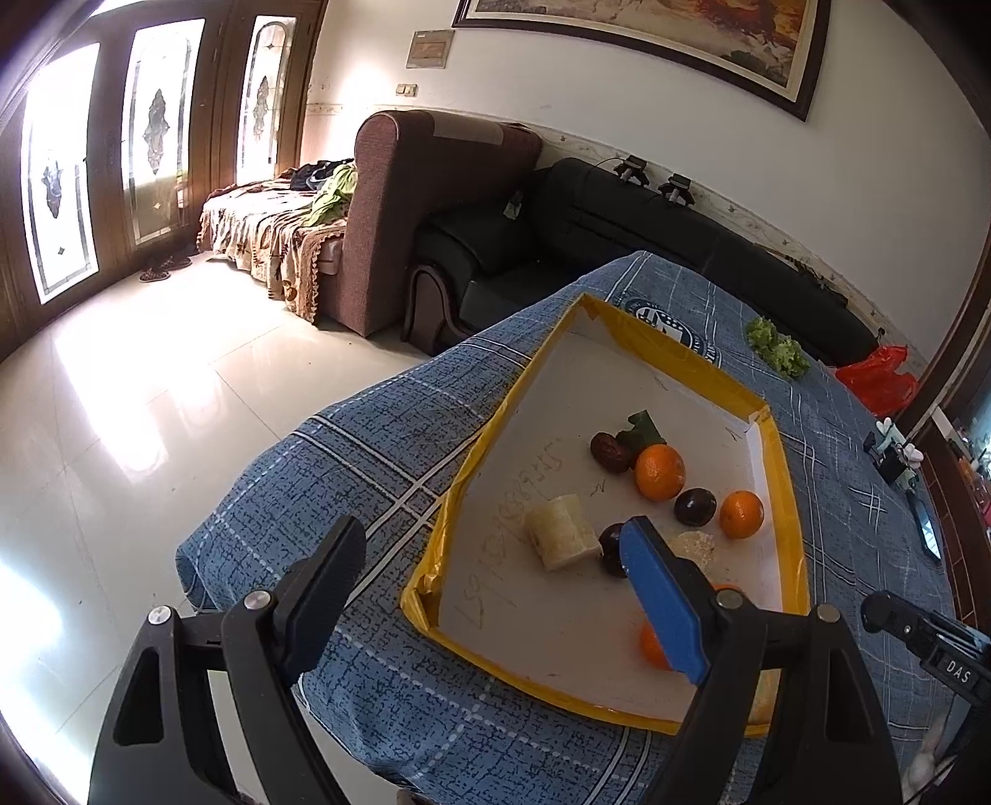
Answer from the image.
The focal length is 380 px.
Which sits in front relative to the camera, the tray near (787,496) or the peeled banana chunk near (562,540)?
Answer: Of the tray near (787,496) and the peeled banana chunk near (562,540), the camera is closer to the peeled banana chunk.
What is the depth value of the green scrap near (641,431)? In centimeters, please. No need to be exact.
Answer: The green scrap near (641,431) sits 26 cm from the camera.
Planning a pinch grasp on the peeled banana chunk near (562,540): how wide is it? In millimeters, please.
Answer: The peeled banana chunk near (562,540) is approximately 28 mm in width.
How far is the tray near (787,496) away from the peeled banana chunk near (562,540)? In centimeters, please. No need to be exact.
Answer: The 3D distance between the tray near (787,496) and the peeled banana chunk near (562,540) comes to 21 cm.
